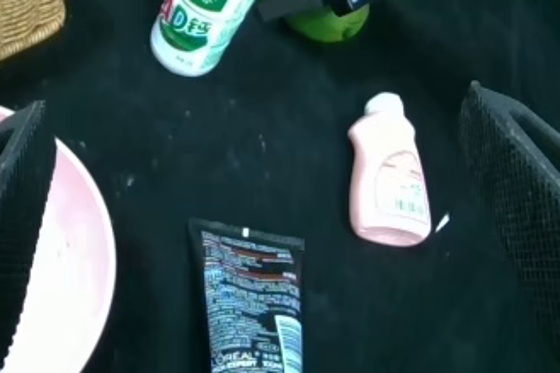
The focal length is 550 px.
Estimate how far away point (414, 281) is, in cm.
36.3
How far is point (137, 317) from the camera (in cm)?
29.2
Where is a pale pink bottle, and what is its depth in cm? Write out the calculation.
Location: (390, 212)
Edge pixels: (355, 171), (421, 169)
Span in the image = sqrt((421 - 355)^2 + (171 - 169)^2) = 66 px
Actual span ≈ 4.6 cm
Depth = focal length * actual span / span in the image = 550 * 4.6 / 66 = 38.3 cm
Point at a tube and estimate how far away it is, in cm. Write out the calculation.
Location: (247, 259)
Edge pixels: (206, 324), (300, 324)
Span in the image = 300 - 206 = 94 px
Actual span ≈ 5.1 cm
Depth = focal length * actual span / span in the image = 550 * 5.1 / 94 = 29.8 cm
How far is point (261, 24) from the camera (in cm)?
43.3
